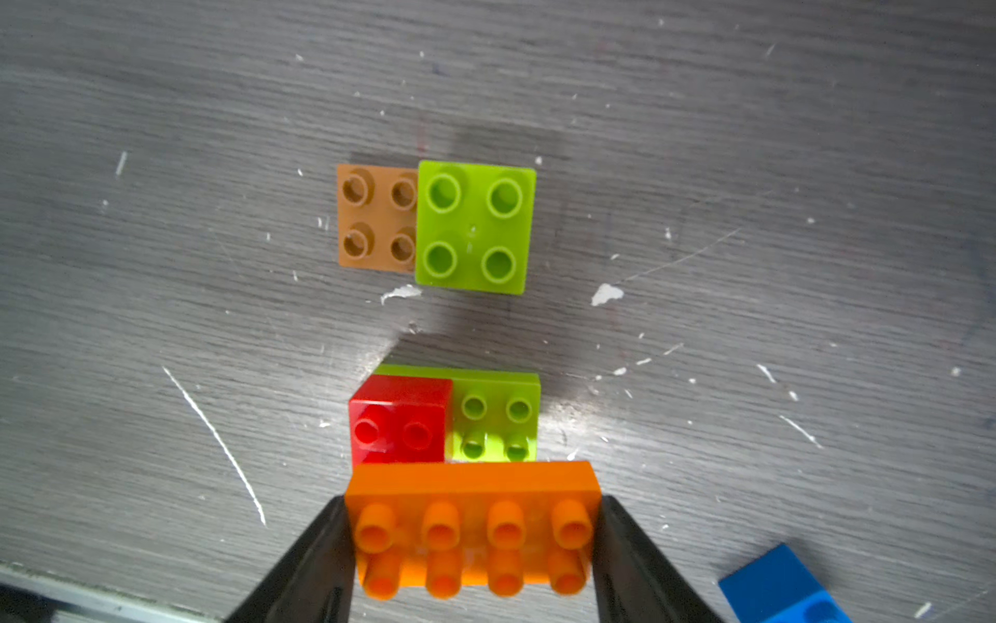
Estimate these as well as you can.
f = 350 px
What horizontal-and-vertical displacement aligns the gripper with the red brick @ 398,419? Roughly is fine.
1 inch left, then 0 inches up
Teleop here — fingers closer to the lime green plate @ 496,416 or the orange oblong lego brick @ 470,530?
The orange oblong lego brick
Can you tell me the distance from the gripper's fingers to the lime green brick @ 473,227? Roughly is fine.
3 inches
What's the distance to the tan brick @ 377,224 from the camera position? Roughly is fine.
4 inches
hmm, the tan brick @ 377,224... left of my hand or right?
Left
